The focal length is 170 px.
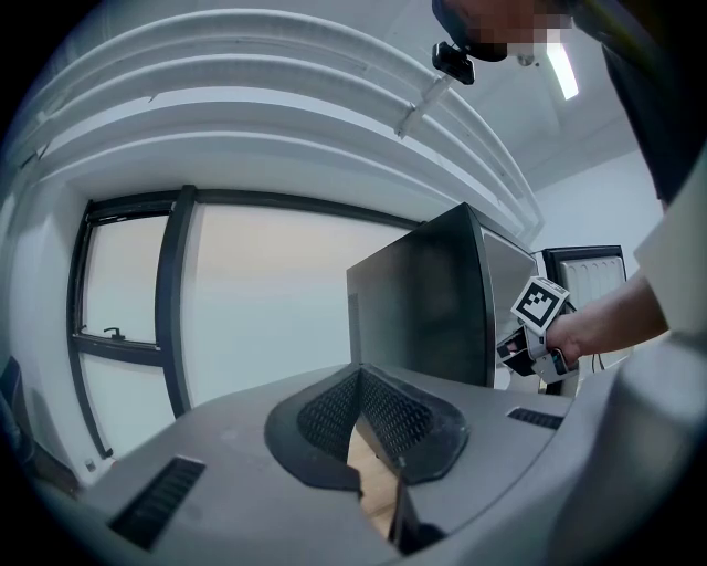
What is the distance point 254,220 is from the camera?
2.665 ft

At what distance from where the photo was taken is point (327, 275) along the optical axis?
0.930 m

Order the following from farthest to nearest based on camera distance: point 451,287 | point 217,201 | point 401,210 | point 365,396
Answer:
point 401,210
point 217,201
point 451,287
point 365,396

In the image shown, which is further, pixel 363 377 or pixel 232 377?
pixel 232 377

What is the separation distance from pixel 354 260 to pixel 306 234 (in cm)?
32.0

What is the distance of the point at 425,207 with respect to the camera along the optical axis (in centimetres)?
109.0

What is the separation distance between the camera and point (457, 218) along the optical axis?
159mm

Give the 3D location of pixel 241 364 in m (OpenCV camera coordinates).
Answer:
(-0.562, 0.400, 0.673)

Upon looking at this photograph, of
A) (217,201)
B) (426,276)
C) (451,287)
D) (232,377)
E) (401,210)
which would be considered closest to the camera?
(451,287)

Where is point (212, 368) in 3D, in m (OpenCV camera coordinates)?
(-0.702, 0.422, 0.612)

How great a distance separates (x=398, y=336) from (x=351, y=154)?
37.57 inches

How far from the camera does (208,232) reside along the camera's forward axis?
70.1cm

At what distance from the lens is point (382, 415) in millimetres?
82

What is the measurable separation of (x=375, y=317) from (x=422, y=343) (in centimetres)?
12.2

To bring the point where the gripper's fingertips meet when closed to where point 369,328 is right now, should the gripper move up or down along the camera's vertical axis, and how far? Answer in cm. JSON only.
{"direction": "down", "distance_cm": 4.2}

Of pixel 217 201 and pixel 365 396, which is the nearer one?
pixel 365 396

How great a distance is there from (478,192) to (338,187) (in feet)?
4.089

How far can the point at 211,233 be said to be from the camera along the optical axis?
708mm

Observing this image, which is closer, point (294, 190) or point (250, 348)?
point (250, 348)

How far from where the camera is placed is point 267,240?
82.8cm

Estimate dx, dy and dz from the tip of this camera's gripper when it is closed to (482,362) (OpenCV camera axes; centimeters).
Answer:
(11.5, 2.5, 2.2)

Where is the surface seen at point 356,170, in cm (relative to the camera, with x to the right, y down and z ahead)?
(-0.2, -57.9, 77.1)

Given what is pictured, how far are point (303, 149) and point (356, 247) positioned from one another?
2.029 ft

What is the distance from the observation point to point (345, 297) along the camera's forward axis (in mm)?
947

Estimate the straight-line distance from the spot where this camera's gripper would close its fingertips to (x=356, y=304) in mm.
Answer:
283

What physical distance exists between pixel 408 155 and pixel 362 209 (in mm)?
455

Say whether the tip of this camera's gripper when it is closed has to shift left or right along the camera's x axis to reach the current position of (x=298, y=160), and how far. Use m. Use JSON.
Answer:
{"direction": "left", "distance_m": 0.275}
